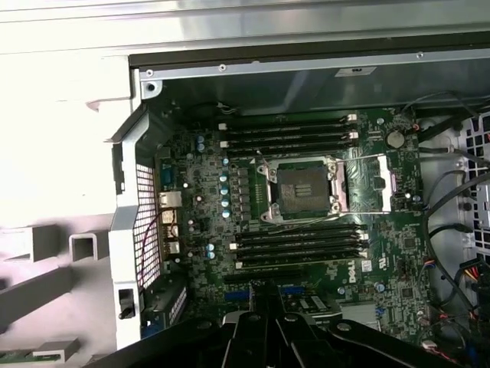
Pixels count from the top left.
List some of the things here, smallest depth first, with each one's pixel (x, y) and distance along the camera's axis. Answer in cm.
- gray rectangular bar: [17, 300]; 27.6 cm
- black cable: [483, 162]; 33.6 cm
- green circuit board: [221, 201]; 34.9 cm
- black memory slot: [346, 254]; 35.0 cm
- black memory slot: [234, 125]; 35.0 cm
- black memory slot: [322, 251]; 35.2 cm
- black memory slot: [313, 228]; 35.3 cm
- black memory slot: [292, 274]; 35.3 cm
- black memory slot: [346, 233]; 35.3 cm
- green computer motherboard: [326, 206]; 35.4 cm
- black memory slot: [330, 147]; 35.5 cm
- black memory slot: [258, 134]; 35.5 cm
- black memory slot: [332, 137]; 35.5 cm

